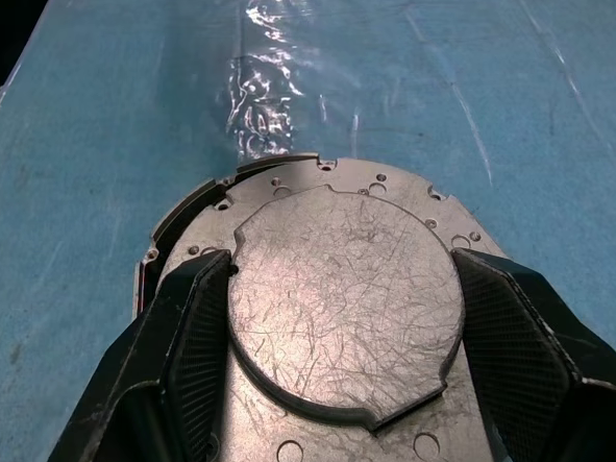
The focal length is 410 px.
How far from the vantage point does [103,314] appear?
13.7cm

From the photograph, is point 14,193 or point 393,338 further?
point 14,193

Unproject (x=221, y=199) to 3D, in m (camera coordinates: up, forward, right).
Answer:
(0.010, 0.128, -0.027)

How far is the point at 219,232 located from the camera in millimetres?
110

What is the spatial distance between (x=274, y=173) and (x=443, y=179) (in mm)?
81

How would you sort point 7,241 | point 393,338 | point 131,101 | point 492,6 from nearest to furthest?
point 393,338, point 7,241, point 131,101, point 492,6

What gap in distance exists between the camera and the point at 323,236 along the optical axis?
0.102 m

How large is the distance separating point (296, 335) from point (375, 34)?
0.201 meters

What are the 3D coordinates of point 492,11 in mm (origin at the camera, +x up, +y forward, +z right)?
(133, 248, 112)

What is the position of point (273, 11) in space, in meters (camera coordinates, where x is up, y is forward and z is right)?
(0.133, 0.245, -0.021)

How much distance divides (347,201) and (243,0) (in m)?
0.204

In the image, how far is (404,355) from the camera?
8.4cm

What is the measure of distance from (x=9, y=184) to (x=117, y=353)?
149 millimetres

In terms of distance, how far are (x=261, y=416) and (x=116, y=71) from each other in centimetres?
20.3

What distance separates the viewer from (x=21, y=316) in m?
0.137

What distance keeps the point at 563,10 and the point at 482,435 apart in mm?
269

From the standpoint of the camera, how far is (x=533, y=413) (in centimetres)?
6.9

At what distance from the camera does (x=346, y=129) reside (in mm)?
188

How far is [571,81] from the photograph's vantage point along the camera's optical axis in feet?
0.685

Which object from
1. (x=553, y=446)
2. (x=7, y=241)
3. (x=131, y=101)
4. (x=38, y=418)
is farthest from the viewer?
(x=131, y=101)

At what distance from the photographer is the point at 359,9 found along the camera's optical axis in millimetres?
247

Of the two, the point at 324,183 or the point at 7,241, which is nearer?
the point at 324,183

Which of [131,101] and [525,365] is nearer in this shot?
[525,365]
